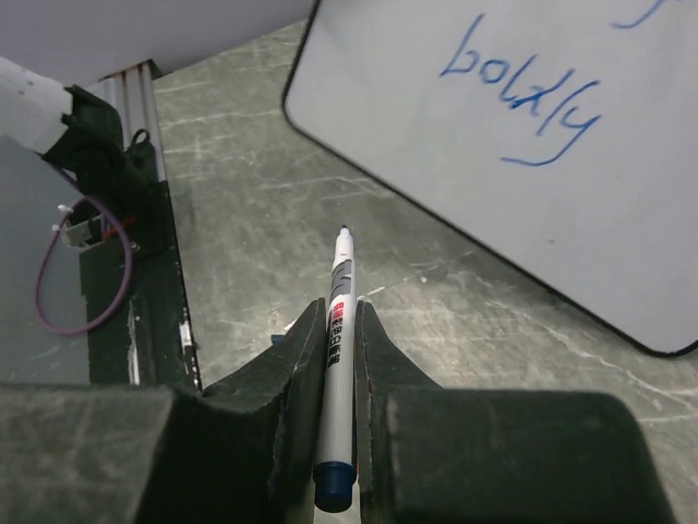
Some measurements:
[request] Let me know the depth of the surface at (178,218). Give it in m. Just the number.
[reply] 0.551
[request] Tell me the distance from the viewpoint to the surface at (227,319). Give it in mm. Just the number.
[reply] 471
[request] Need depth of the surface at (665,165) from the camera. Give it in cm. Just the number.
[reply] 28.3
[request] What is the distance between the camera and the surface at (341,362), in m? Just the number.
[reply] 0.124
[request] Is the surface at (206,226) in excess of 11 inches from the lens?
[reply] yes
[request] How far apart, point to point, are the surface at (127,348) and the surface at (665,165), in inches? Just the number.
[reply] 20.6
